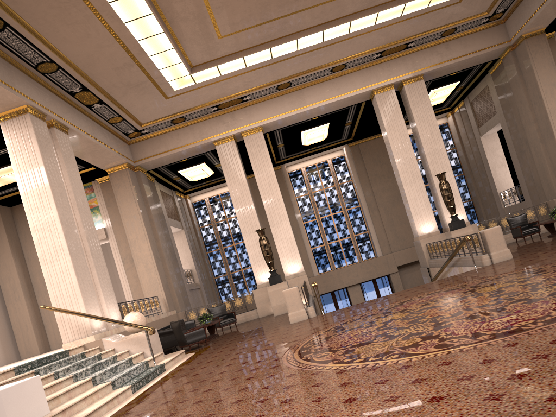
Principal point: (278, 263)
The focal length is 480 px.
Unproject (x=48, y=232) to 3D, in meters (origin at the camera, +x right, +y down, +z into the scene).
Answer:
(-5.03, -0.67, 10.47)

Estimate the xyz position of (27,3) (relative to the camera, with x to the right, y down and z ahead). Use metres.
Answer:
(-4.62, -4.80, 8.84)

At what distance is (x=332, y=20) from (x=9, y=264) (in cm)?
1310

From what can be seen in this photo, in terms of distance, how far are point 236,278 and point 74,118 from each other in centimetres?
1274

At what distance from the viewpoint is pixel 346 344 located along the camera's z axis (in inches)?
256

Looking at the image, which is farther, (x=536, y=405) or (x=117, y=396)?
(x=117, y=396)

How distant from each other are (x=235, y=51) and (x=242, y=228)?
19.0 ft

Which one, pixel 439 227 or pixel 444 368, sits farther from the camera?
pixel 439 227

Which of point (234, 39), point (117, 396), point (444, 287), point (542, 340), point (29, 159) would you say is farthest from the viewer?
point (234, 39)

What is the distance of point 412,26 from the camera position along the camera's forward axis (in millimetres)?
14659

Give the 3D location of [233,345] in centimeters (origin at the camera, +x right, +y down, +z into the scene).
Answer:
(-97, 179, 1040)

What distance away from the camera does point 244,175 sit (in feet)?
54.8

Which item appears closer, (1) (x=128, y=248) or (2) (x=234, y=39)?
(2) (x=234, y=39)

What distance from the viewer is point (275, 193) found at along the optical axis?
16635 mm

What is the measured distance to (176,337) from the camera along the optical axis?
39.8 ft

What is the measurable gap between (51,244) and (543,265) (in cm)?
982

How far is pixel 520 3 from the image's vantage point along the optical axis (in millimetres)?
14820

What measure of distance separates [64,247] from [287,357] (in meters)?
6.22

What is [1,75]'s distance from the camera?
962cm

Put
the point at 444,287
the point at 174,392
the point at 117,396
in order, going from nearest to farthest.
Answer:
the point at 174,392
the point at 117,396
the point at 444,287

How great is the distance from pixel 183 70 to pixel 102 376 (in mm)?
8733

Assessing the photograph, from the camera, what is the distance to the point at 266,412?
4.27 m

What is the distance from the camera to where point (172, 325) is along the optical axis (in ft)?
40.1
